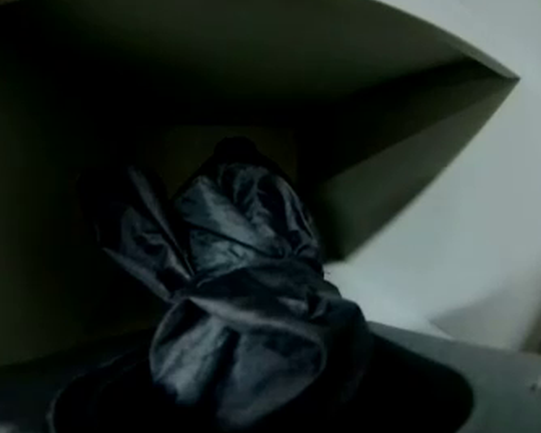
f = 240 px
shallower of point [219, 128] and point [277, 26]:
point [277, 26]
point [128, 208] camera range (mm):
102
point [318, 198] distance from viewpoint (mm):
384
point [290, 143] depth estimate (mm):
426
